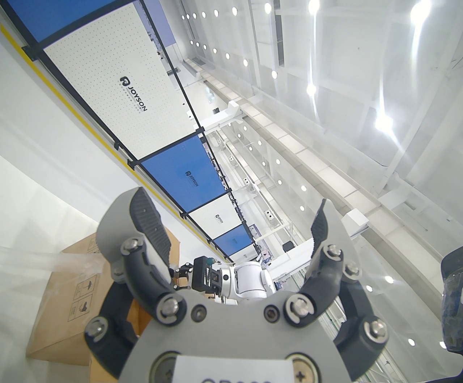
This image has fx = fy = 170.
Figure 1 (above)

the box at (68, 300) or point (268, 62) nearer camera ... The box at (68, 300).
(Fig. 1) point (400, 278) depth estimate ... 4.31 metres.
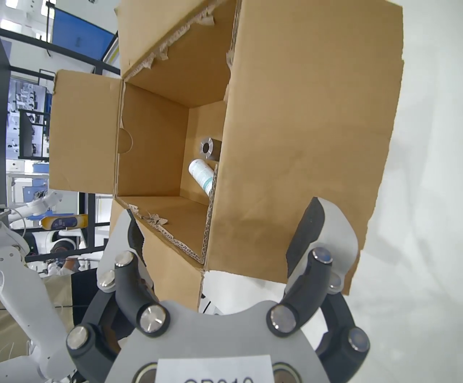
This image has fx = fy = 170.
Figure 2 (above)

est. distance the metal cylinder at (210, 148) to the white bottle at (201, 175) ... 0.06 metres.
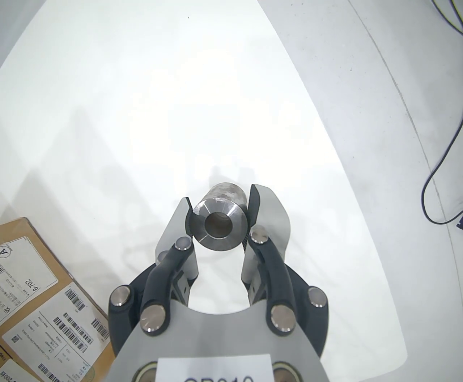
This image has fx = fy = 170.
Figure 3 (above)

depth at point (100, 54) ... 0.15 metres.
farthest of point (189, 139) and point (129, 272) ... Point (129, 272).
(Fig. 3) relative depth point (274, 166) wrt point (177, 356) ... 0.11 metres.
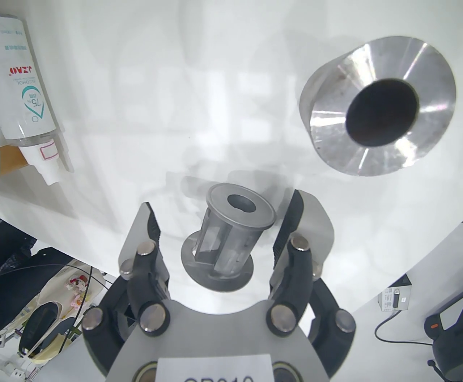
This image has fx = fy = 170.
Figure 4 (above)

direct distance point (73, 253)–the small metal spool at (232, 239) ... 0.35 metres.
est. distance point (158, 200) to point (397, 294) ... 1.19 metres.
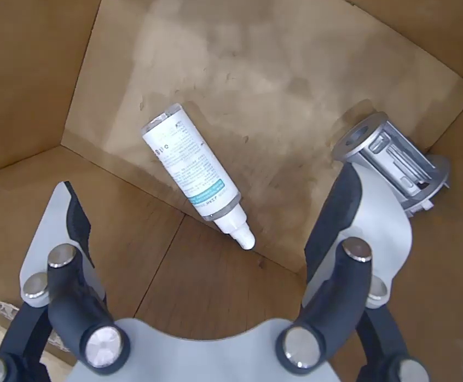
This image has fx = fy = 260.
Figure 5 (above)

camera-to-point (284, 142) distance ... 0.23 metres.
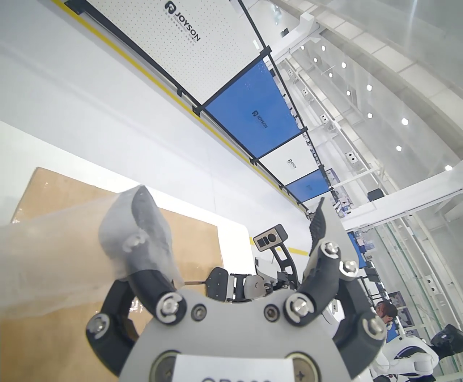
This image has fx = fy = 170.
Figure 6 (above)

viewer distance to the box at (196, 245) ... 0.32 metres.
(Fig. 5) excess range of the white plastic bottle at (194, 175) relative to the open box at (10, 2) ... 0.09 metres.
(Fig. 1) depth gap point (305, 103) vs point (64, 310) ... 5.03 metres.
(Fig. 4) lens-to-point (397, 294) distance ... 0.78 metres.
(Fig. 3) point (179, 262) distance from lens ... 0.08 metres.
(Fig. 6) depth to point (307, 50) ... 6.49 metres.
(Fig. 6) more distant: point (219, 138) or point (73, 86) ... Point (219, 138).
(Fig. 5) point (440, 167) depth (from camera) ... 0.19 metres.
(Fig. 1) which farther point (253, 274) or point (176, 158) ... Point (176, 158).
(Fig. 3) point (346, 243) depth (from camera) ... 0.17 metres.
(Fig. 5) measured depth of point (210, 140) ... 0.23 metres.
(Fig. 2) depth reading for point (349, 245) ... 0.08 metres.
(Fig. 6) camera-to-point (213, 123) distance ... 2.76 metres.
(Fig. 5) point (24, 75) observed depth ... 0.16 metres.
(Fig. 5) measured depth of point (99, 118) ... 0.23 metres.
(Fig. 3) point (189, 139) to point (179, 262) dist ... 0.12 metres.
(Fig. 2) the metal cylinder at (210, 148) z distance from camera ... 0.31 metres.
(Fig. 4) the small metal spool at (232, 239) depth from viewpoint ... 0.10 metres.
